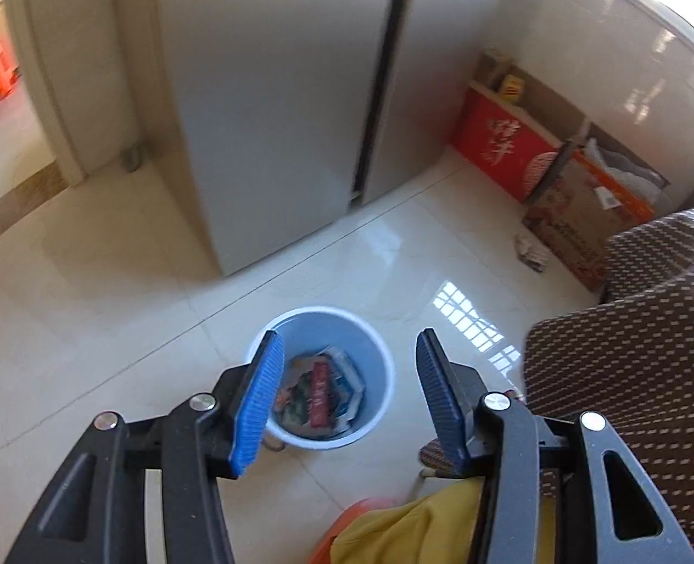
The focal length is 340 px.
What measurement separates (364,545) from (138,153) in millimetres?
1355

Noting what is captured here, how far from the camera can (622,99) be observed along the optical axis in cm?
77.7

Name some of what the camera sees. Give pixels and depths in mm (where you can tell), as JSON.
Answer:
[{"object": "tall silver fridge", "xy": [293, 79], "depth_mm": 504}, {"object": "light blue bin", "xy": [331, 326], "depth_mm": 634}, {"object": "cloth-covered table", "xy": [650, 353]}]

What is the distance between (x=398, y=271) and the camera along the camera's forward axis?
973 millimetres

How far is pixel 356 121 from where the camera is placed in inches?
27.87

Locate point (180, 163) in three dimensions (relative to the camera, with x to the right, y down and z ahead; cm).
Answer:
(-31.9, -22.1, 56.2)

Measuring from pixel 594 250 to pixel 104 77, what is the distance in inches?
69.64

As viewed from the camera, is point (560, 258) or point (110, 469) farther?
point (560, 258)

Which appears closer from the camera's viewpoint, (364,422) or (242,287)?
(364,422)

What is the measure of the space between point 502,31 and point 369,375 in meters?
1.362

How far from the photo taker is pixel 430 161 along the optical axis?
1155 millimetres

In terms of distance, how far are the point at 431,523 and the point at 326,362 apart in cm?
44.4

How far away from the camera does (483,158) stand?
48.21 inches

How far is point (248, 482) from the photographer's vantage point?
0.646m

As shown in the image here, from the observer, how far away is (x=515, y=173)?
3.747 ft

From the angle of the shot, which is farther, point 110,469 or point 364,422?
point 364,422

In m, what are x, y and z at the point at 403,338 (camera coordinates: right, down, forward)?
(0.147, 0.148, 0.874)

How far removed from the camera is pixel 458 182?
3.936ft
